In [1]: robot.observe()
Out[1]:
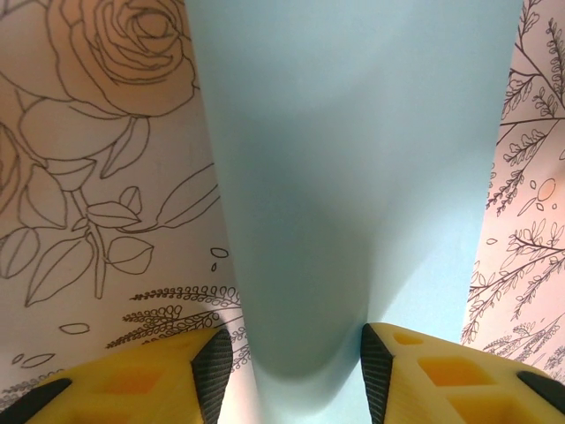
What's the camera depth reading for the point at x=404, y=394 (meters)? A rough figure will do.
Close to 0.06 m.
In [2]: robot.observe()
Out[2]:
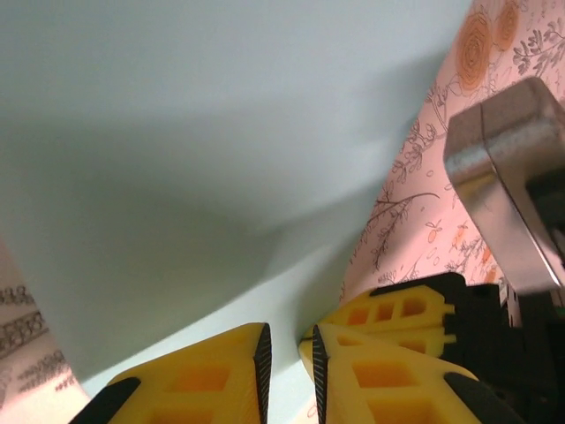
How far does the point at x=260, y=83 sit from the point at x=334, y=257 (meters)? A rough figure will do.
My estimate is 0.08 m.
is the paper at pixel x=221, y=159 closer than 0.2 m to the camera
yes
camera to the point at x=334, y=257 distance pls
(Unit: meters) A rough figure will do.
Looks like 0.15 m.
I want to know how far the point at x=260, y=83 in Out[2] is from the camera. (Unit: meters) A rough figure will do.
It's 0.11 m away.
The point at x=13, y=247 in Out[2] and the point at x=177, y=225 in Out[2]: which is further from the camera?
It would be the point at x=177, y=225 in Out[2].
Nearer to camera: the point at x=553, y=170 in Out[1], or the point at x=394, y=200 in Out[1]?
The point at x=394, y=200 in Out[1] is nearer the lens.
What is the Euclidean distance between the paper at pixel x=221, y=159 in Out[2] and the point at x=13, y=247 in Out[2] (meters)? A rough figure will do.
About 0.05 m, straight-line.
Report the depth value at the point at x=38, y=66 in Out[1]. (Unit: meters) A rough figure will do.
Around 0.05 m.
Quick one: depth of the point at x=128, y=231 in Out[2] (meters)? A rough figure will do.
Approximately 0.09 m.
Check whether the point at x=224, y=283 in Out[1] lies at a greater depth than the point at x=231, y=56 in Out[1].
yes
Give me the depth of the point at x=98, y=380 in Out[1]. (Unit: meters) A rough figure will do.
About 0.06 m.
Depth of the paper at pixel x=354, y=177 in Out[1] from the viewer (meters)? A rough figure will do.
It's roughly 0.08 m from the lens.
